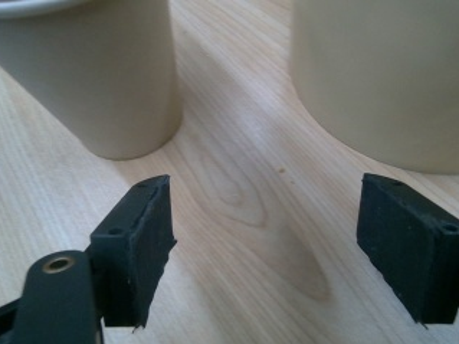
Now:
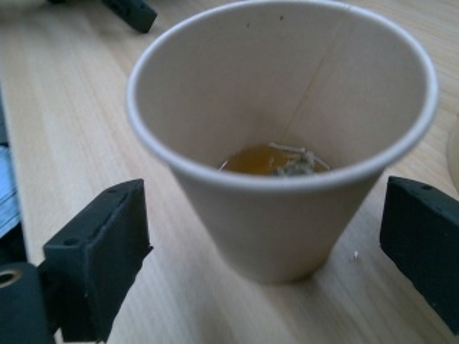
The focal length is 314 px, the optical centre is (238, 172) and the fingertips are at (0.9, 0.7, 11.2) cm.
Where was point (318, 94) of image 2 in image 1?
out of view
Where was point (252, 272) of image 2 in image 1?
[107, 146]
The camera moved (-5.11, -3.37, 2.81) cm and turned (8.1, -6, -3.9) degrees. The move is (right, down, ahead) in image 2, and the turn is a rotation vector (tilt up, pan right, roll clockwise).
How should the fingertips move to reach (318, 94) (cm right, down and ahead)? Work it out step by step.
In image 1: out of view, so can't triangulate
Depth ≈ 12.0 cm
Right of the camera = (x - centre x) × depth / focal length = (318 - 238) × 12.0 / 314 = 3.1 cm
Down from the camera = (y - centre y) × depth / focal length = (94 - 172) × 12.0 / 314 = -3.0 cm
Offset = (right, down, depth) - fingertips = (3.1, -3.0, 12.0) - (0.9, 0.7, 11.2) = (2.2, -3.7, 0.8) cm
Would closing now pinch that exact spot? no
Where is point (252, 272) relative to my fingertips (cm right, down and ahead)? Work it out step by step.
In image 1: (107, 146)
Lens distortion: small
Without the rotation = (107, 146) rotated by (-8.1, 6, 3.9) degrees = (145, 183)
Parallax in x = 145 - 252 = -107 px
Pixels from centre = 145 - 238 = -93 px
Depth = (focal length × move right - pixels from centre × move ahead) / parallax = (314 × (-5.11) - (-93) × 2.81) / (-107) = (-1604.54 - (-261.33)) / (-107) = -1343.21 / (-107) = 12.6 cm
Right of the camera = (x - centre x) × depth / focal length = (252 - 238) × 12.6 / 314 = 0.6 cm
Down from the camera = (y - centre y) × depth / focal length = (272 - 172) × 12.6 / 314 = 4.0 cm
Offset = (right, down, depth) - fingertips = (0.6, 4.0, 12.6) - (0.9, 0.7, 11.2) = (-0.3, 3.3, 1.4) cm
Would closing now pinch that exact spot? no
